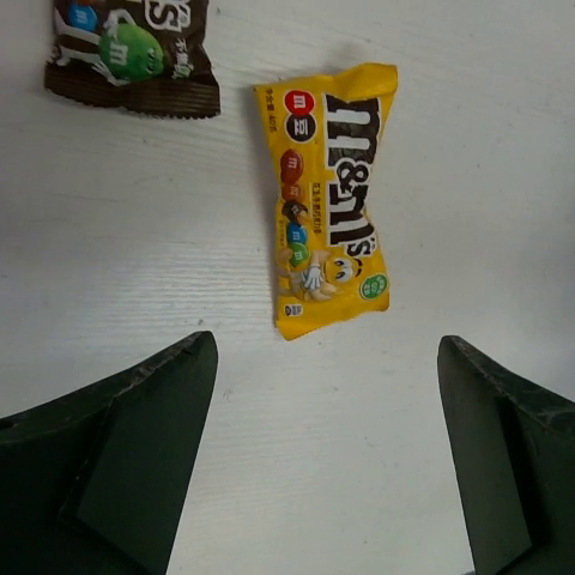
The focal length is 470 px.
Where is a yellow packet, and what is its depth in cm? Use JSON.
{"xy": [327, 199], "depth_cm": 21.0}
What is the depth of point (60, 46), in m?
0.166
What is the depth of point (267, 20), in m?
0.202
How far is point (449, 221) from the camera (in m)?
0.283
